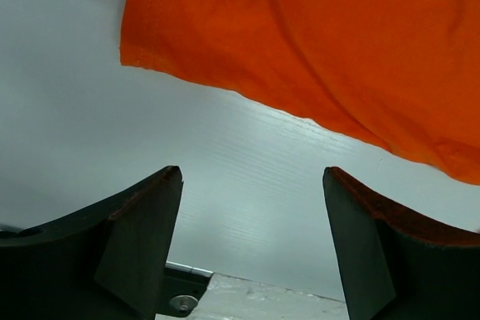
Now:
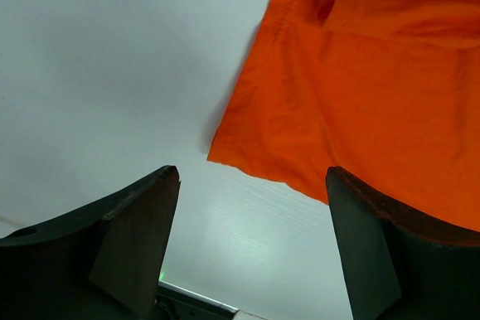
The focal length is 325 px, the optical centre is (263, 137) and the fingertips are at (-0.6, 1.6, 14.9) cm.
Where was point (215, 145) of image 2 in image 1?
[127, 39]
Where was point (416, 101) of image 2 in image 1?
out of view
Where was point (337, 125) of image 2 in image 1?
out of view
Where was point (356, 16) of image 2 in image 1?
out of view
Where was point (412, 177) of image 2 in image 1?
[399, 64]
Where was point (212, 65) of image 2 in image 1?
out of view
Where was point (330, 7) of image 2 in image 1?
out of view
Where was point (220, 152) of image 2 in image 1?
[137, 49]
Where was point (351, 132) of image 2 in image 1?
[311, 3]
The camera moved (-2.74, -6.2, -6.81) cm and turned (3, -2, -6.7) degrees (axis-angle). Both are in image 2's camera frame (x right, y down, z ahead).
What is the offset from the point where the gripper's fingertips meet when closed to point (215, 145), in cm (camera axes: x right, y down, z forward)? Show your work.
Match in image 1: (127, 39)
Lens distortion: small
Corrected for the turn = (127, 39) rotated by (-3, 2, 6.7) degrees = (153, 44)
Shift in y = 44 - 145 = -101 px
Pixels from centre = 44 - 137 = -93 px
Depth = (focal length × move down - pixels from centre × move ahead) / shift = (325 × (-6.2) - (-93) × (-6.81)) / (-101) = (-2015 - 633.33) / (-101) = -2648.33 / (-101) = 26.2 cm
Right of the camera = (x - centre x) × depth / focal length = (215 - 263) × 26.2 / 325 = -3.9 cm
Down from the camera = (y - centre y) × depth / focal length = (145 - 137) × 26.2 / 325 = 0.6 cm
Offset = (right, down, depth) - fingertips = (-3.9, 0.6, 26.2) - (-0.6, 1.6, 14.9) = (-3.3, -1.0, 11.3) cm
Between the fingers? no
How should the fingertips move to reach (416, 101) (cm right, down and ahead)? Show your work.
Match in image 1: out of view, so can't triangulate
Depth by eye ≈ 24.8 cm
Right of the camera = (x - centre x) × depth / focal length = (416 - 263) × 24.8 / 325 = 11.7 cm
Down from the camera = (y - centre y) × depth / focal length = (101 - 137) × 24.8 / 325 = -2.7 cm
Offset = (right, down, depth) - fingertips = (11.7, -2.7, 24.8) - (-0.6, 1.6, 14.9) = (12.3, -4.3, 9.9) cm
Between the fingers? no
